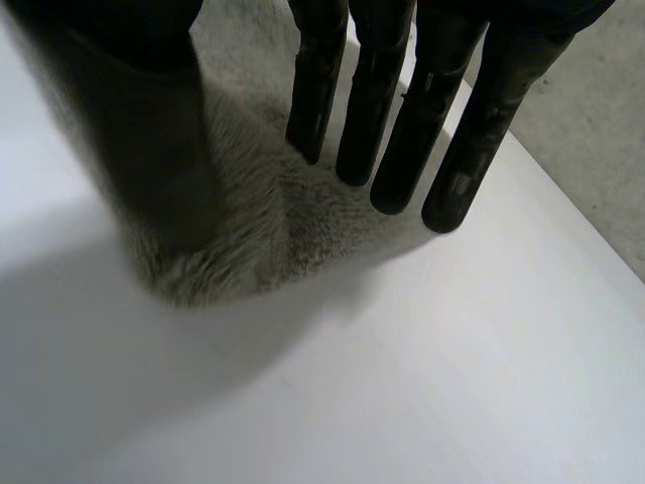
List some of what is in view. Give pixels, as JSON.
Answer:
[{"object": "towel", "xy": [262, 233]}]

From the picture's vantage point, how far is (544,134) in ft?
1.935

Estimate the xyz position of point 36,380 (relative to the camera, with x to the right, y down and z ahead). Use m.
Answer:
(-0.081, 0.041, 0.114)

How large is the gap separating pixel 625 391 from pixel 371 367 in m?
0.270

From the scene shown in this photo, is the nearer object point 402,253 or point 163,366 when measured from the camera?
point 163,366

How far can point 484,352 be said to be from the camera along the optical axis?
8.92 inches

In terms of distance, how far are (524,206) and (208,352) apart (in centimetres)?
40.0

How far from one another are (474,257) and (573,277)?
181mm

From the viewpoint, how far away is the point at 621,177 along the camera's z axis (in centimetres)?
55.2

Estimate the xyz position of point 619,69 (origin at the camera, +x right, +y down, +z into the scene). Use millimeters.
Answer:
(396, -224, 519)

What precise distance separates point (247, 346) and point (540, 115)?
1.992ft

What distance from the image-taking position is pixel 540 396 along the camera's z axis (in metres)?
0.237

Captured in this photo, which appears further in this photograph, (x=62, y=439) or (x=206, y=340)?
(x=206, y=340)

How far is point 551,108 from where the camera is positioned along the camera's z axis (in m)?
0.575

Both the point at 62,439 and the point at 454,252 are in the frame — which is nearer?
the point at 62,439

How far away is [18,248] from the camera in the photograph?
13.0 centimetres

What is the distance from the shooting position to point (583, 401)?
0.264 metres

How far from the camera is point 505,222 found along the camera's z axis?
362 mm
